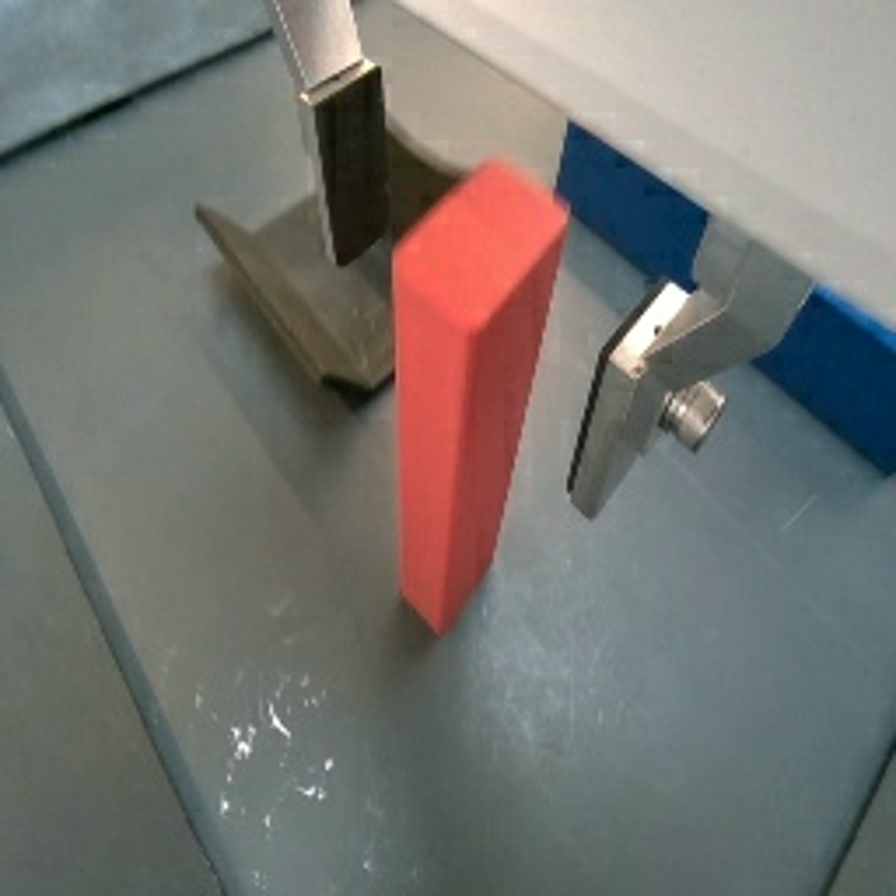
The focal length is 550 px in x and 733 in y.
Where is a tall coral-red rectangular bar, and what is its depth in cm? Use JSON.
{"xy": [474, 281], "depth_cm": 12.4}
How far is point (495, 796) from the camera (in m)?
0.22
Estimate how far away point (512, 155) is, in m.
0.39
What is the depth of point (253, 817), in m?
0.21
